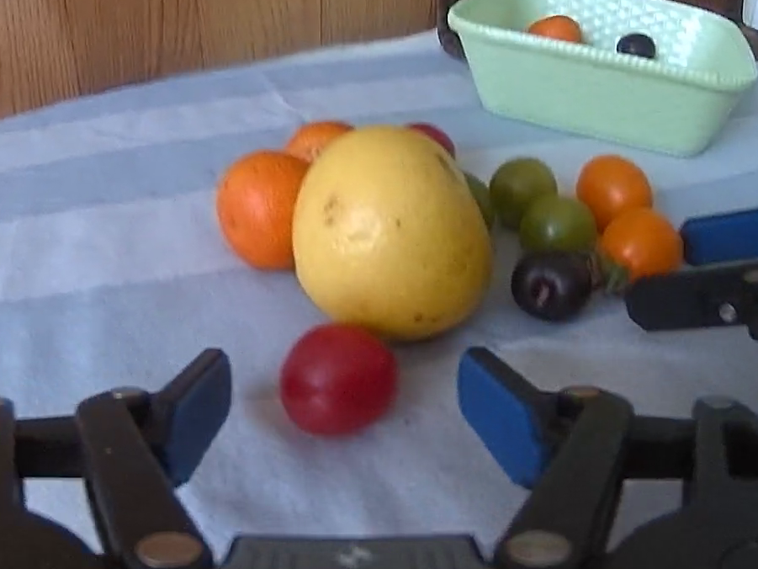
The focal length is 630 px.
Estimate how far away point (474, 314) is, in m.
0.199
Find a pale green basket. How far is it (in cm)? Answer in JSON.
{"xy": [671, 102], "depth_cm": 27.5}
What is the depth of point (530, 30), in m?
0.384
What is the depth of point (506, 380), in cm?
11.8
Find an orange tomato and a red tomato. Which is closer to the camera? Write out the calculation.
Orange tomato: at (638, 239), depth ≈ 19.7 cm
Red tomato: at (339, 380), depth ≈ 14.9 cm
Depths: 14.9 < 19.7
Closer: red tomato
